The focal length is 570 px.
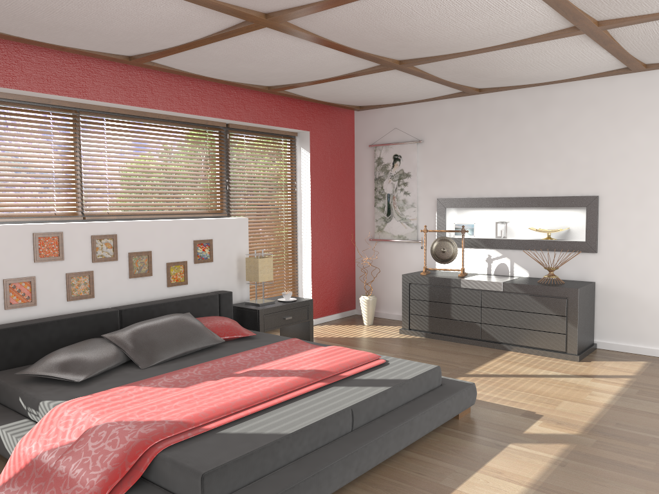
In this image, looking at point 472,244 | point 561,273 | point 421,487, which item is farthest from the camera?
point 472,244

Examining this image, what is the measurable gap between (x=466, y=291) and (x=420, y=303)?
515mm

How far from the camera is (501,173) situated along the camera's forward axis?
5.62 metres

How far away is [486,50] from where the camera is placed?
3.93 meters

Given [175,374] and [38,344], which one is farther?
[38,344]

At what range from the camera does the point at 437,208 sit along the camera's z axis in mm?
6067

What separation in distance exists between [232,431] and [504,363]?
2840mm

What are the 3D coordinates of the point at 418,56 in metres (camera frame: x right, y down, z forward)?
(0.65, -1.38, 4.14)

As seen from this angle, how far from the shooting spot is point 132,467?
7.54ft

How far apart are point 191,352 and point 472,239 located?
321 centimetres

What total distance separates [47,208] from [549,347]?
416 centimetres

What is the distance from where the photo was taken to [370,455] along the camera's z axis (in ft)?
8.84

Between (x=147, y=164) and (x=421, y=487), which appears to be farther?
(x=147, y=164)

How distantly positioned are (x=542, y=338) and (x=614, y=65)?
2.28 m

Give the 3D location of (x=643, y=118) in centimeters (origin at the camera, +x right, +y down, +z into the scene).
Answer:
(265, -108, 480)

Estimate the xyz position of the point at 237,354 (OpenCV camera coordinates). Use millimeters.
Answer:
(-598, 694, 3695)

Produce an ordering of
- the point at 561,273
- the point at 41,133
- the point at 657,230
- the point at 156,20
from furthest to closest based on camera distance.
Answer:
1. the point at 561,273
2. the point at 657,230
3. the point at 41,133
4. the point at 156,20

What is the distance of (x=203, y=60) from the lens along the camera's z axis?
13.4ft

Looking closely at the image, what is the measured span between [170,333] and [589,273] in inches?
145

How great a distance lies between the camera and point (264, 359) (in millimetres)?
3622

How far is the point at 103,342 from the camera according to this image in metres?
3.64

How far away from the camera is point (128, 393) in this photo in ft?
9.76

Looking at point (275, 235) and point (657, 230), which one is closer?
point (657, 230)
